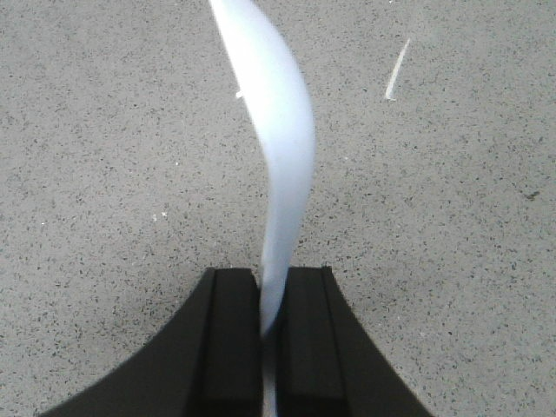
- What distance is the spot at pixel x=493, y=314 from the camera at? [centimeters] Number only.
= 32.2
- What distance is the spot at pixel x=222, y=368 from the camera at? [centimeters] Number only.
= 7.9
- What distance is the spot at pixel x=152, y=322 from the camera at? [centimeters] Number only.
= 32.3
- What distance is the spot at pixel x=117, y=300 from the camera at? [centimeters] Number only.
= 32.9
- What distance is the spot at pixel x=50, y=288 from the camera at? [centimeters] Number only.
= 33.2
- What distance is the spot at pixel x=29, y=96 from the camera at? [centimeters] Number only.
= 39.3
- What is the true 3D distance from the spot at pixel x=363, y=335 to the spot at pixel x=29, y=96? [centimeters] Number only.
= 40.4
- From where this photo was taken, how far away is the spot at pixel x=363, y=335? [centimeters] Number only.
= 8.4
